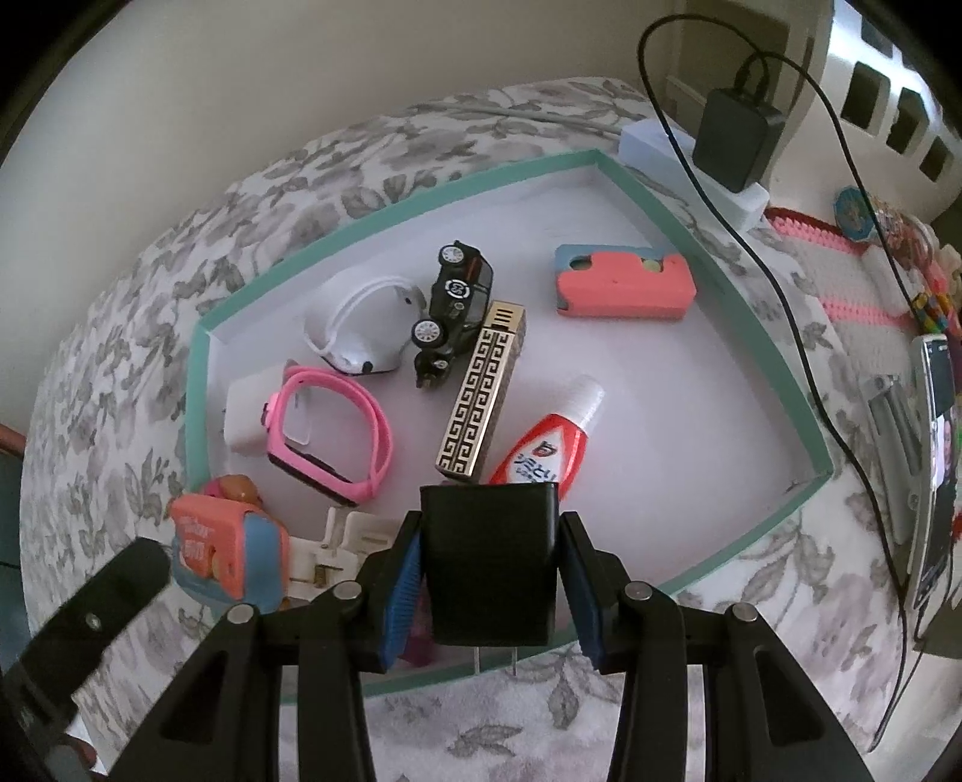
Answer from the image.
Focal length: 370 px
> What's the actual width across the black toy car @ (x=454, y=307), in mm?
Around 24mm
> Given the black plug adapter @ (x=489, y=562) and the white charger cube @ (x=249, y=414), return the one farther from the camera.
The white charger cube
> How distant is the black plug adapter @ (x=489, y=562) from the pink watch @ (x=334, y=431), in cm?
Around 11.4cm
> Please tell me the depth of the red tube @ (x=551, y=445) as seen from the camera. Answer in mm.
Around 139mm
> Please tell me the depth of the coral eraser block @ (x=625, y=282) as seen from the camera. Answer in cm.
Around 15.8cm
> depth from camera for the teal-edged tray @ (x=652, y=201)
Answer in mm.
Around 169mm
